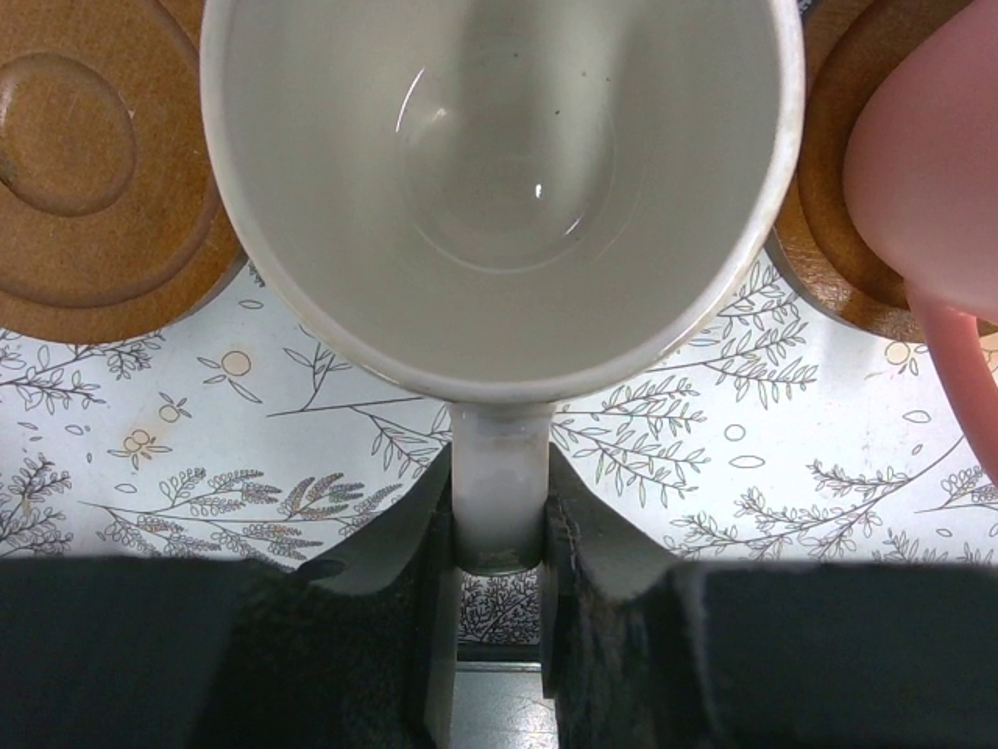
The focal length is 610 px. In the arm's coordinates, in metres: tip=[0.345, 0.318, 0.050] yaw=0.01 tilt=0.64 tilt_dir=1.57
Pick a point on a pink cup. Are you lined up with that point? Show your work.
Pink cup: pixel (936, 156)
Where the gripper would land if lowered vertically: (501, 457)
Error right in the image ~ 0.086 m
Error up in the image ~ 0.068 m
Image right, in the arm's axes = (cos(yaw), sin(yaw)) = (cos(0.01), sin(0.01)) = (1.000, 0.010)
Image up, in the arm's axes = (-sin(yaw), cos(yaw)) = (-0.010, 1.000)
Move = error right * image right + error up * image up = 0.086 * (1.000, 0.010) + 0.068 * (-0.010, 1.000) = (0.085, 0.069) m
Goal = tip + move = (0.345, 0.318) + (0.085, 0.069) = (0.430, 0.387) m
Distance to move = sqrt(0.085**2 + 0.069**2) = 0.109 m
Lined up (within 0.02 m)? 0.109 >= 0.02, so no
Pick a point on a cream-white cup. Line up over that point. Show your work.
Cream-white cup: pixel (499, 188)
Where the gripper would land if lowered vertically: (501, 457)
Error right in the image ~ 0.000 m
Error up in the image ~ 0.065 m
Image right, in the arm's axes = (cos(yaw), sin(yaw)) = (cos(0.01), sin(0.01)) = (1.000, 0.010)
Image up, in the arm's axes = (-sin(yaw), cos(yaw)) = (-0.010, 1.000)
Move = error right * image right + error up * image up = 0.000 * (1.000, 0.010) + 0.065 * (-0.010, 1.000) = (-0.001, 0.065) m
Goal = tip + move = (0.345, 0.318) + (-0.001, 0.065) = (0.344, 0.383) m
Distance to move = sqrt((-0.001)**2 + 0.065**2) = 0.065 m
Lined up already (within 0.02 m)? 0.065 >= 0.02, so no
